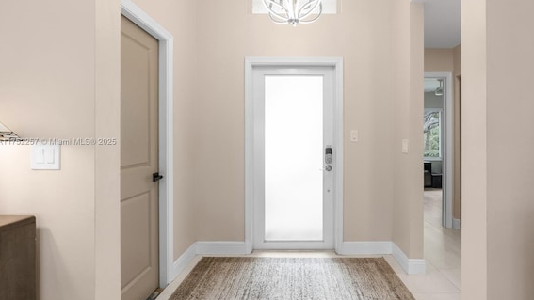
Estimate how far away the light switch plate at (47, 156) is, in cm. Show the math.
Endpoints: (31, 156), (60, 156)
Real size ~ 11.7 cm
Size in pixels = 60 - 31 = 29 px
Focal length ~ 340 px
Distance from the camera = focal length * real size / size in pixels = 340 * 11.7 / 29 = 137.2 cm
